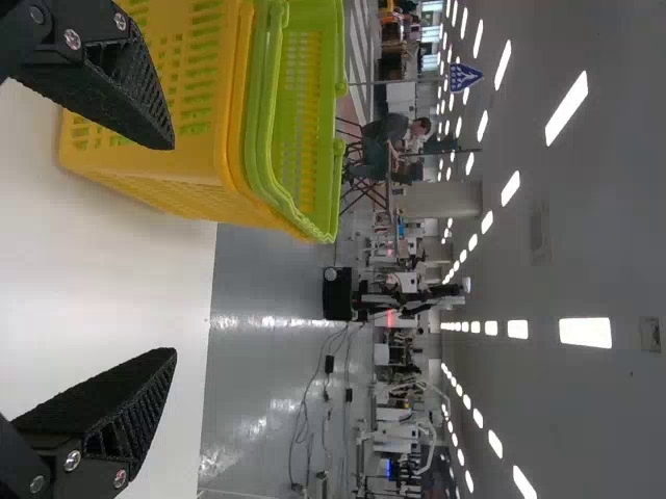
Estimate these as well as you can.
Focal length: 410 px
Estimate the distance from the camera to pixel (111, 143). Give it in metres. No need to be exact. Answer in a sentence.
The camera's distance to pixel (111, 143) comes out to 0.3 m.
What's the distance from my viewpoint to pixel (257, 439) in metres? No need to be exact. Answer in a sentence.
Pixel (257, 439) appears at a camera distance of 2.7 m.
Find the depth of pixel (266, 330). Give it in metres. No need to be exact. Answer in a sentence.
The depth of pixel (266, 330) is 2.8 m.
